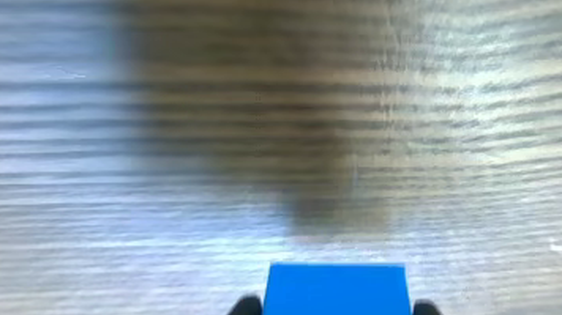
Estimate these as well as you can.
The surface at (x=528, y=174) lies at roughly 12.2 centimeters from the camera.
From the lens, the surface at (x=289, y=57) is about 11.1 centimeters away.
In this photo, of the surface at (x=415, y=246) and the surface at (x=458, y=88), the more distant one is the surface at (x=415, y=246).
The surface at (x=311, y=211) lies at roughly 13.0 centimeters from the camera.
